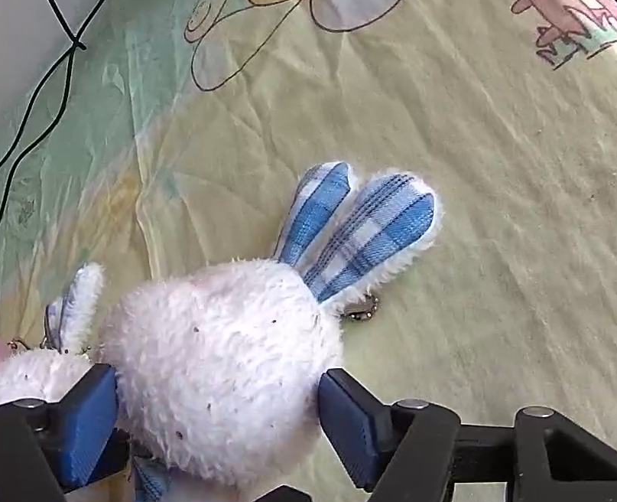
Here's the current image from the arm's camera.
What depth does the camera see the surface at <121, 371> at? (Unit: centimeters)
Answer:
Approx. 13.2 cm
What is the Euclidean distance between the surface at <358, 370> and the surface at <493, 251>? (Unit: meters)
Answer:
Approx. 0.057 m
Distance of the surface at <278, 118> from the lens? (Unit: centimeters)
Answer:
Approx. 25.0 cm
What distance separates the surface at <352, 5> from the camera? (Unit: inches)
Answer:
Approx. 9.5 in
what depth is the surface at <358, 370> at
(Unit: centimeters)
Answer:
Approx. 18.2 cm
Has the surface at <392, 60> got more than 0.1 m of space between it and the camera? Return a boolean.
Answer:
True
